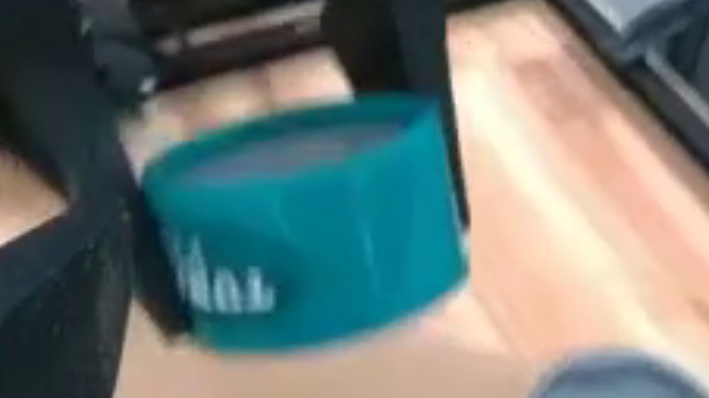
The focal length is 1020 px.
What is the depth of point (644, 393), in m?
0.314
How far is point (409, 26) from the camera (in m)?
0.240
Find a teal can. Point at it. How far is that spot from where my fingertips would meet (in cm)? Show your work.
Where the fingertips would meet: pixel (460, 232), depth ≈ 10.9 cm
Teal can: pixel (302, 205), depth ≈ 19.1 cm
Forward = object depth − fingertip depth = 19.1 − 10.9 = 8.2 cm
Right of the fingertips ≈ -2.2 cm
Down from the fingertips ≈ 0.9 cm
Straight-line distance = √(forward² + right² + down²) = √(8.2² + (-2.2)² + 0.9²) = 8.5 cm
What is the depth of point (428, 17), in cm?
24.2
